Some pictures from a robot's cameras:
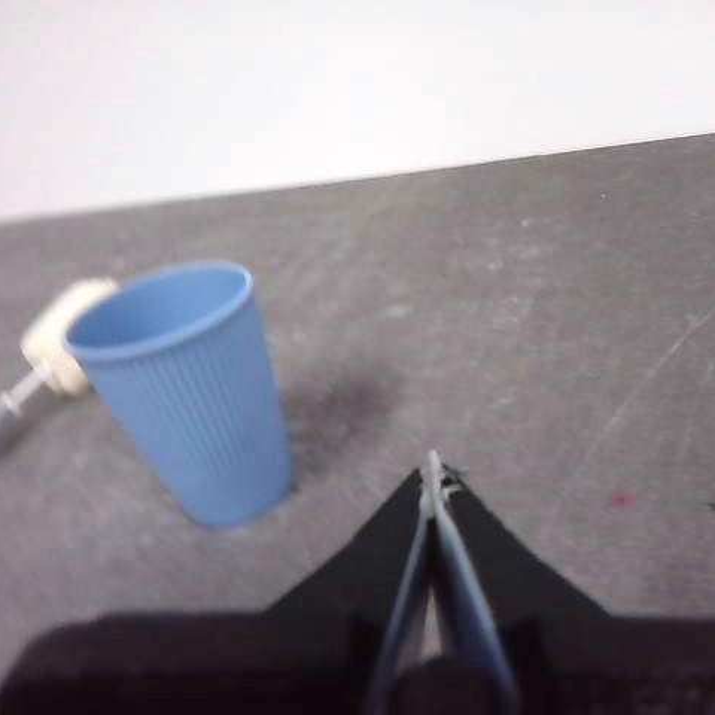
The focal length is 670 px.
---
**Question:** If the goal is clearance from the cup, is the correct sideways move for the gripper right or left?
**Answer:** right

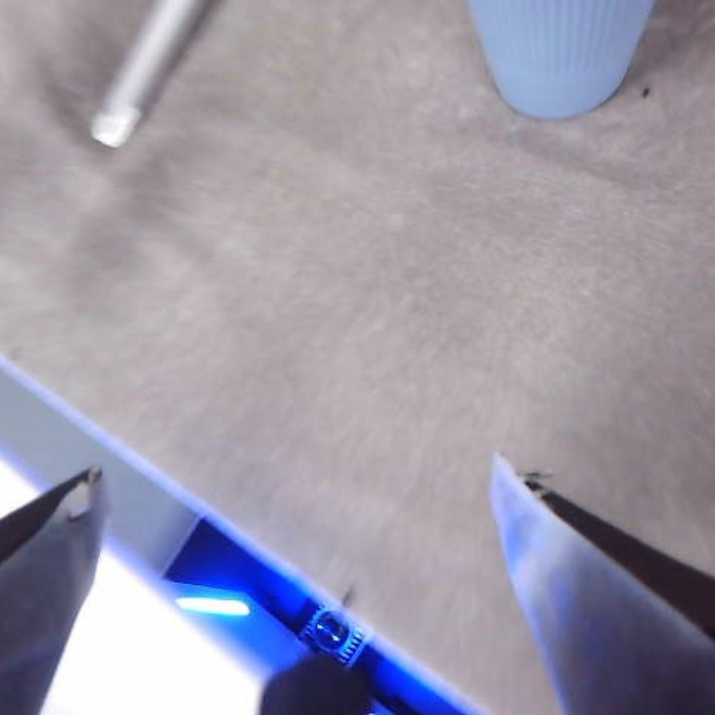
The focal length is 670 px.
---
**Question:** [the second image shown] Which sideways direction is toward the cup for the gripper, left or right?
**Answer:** right

